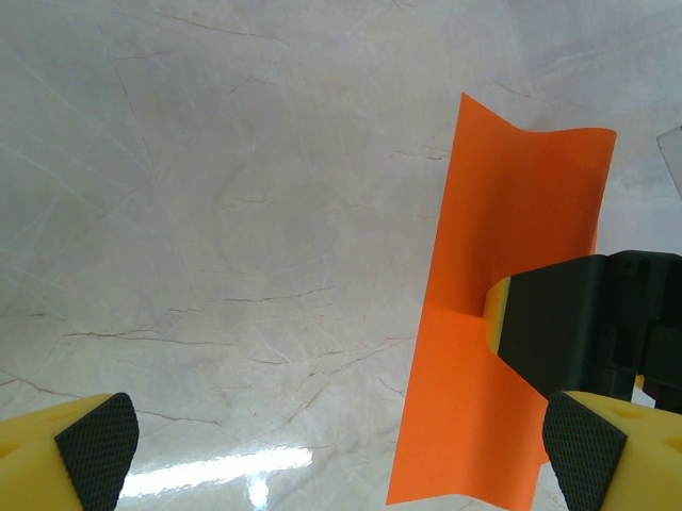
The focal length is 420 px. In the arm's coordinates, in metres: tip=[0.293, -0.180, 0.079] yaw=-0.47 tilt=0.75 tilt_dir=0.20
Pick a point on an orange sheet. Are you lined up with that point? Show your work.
Orange sheet: at (522, 199)
Where the gripper would land if it went straight down: (230, 357)
Offset right in the picture ≈ 0.160 m
Offset up in the picture ≈ 0.063 m
Picture right, in the arm's axes = (cos(yaw), sin(yaw)) = (cos(-0.47), sin(-0.47)) = (0.892, -0.453)
Picture up, in the arm's axes = (-sin(yaw), cos(yaw)) = (0.453, 0.892)
Move = offset right × picture right + offset up × picture up = 0.160 × (0.892, -0.453) + 0.063 × (0.453, 0.892) = (0.171, -0.016) m
New position = tip + move = (0.293, -0.180) + (0.171, -0.016) = (0.464, -0.196) m
Length of the move = √(0.171² + (-0.016)²) = 0.172 m
Lined up (within 0.02 m)? 0.172 ≥ 0.02, so no
